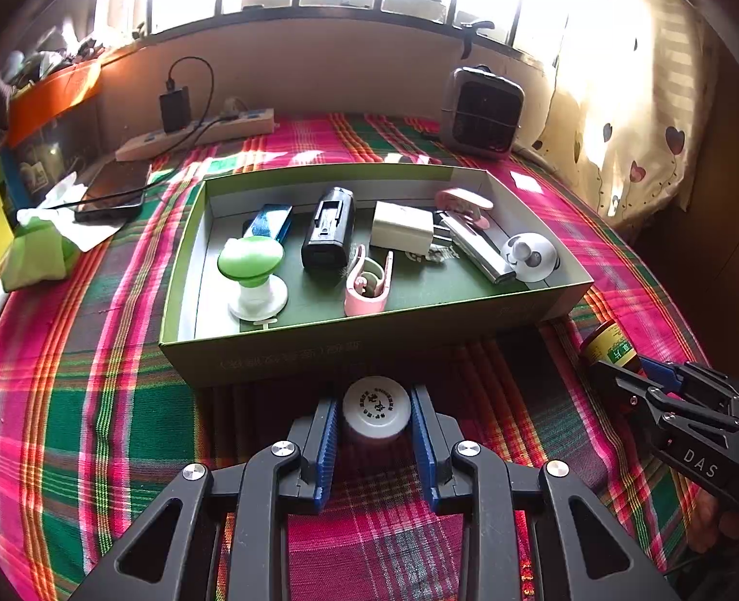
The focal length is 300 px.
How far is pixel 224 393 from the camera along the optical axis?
121mm

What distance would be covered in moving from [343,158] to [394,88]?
29.6 cm

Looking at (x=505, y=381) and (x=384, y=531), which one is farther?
(x=505, y=381)

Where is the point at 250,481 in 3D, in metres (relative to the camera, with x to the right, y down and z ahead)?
(-0.031, 0.046, 0.061)

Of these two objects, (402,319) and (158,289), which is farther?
(158,289)

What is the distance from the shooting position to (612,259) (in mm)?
260

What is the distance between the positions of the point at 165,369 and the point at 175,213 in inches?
5.85

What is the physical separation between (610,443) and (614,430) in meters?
0.011

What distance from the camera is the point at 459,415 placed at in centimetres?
12.8

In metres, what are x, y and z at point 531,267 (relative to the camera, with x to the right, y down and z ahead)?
(0.111, -0.024, 0.183)

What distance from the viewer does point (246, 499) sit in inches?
2.15

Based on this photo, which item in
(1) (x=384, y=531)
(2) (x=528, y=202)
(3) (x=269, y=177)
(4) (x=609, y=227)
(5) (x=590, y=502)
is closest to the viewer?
(5) (x=590, y=502)

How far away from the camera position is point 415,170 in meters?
0.230

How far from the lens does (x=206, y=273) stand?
166 millimetres

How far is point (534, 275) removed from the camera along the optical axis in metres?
0.182

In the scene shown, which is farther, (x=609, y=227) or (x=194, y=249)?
(x=609, y=227)

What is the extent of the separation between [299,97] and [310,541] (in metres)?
0.589

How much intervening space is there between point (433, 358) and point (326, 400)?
2.52 inches

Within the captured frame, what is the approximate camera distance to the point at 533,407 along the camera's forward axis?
134 millimetres

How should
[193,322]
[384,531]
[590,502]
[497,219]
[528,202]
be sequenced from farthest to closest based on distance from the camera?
[528,202]
[497,219]
[193,322]
[384,531]
[590,502]

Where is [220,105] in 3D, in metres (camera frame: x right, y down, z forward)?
(-0.269, -0.356, 0.404)

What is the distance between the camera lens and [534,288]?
0.644 ft

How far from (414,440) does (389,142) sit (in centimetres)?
38.8
